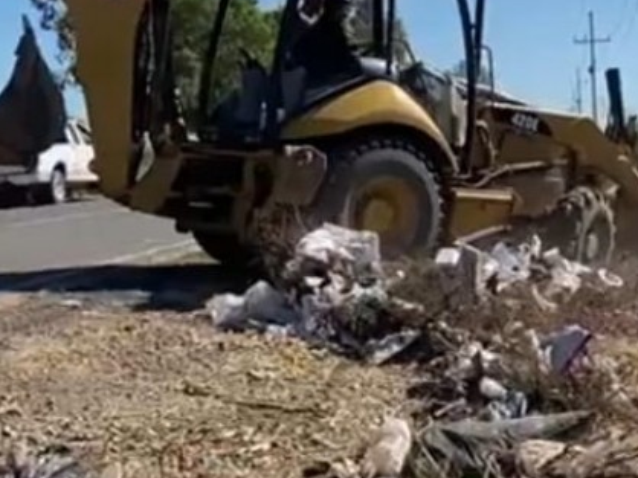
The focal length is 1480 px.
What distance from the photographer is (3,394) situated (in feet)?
23.5

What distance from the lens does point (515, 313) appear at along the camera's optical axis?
29.4 feet

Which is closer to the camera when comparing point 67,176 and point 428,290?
point 428,290

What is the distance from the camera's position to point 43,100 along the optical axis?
12273 millimetres

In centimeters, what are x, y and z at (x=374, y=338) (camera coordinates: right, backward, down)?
(33, -886, 59)

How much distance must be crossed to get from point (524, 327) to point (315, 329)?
1.34 meters

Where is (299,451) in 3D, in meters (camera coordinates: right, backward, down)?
(-0.08, -6.29, 0.89)

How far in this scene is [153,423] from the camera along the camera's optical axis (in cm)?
665

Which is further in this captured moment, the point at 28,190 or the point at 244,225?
the point at 28,190

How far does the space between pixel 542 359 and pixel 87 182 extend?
24172mm

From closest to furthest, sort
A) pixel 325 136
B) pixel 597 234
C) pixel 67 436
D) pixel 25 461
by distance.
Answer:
pixel 25 461
pixel 67 436
pixel 325 136
pixel 597 234

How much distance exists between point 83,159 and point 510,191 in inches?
756

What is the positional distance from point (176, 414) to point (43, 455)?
123cm

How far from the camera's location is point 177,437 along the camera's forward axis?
6382 millimetres

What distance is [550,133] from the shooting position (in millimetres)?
13552

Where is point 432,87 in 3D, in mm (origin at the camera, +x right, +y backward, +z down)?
(967, -12528, -1285)

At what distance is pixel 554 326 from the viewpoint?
9.08 metres

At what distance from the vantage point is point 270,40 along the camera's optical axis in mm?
12565

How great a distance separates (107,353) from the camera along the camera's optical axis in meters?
8.37

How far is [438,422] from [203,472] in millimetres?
1351

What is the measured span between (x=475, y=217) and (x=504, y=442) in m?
6.70

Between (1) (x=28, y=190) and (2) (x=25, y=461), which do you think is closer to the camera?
(2) (x=25, y=461)

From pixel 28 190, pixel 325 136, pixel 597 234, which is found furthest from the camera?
pixel 28 190
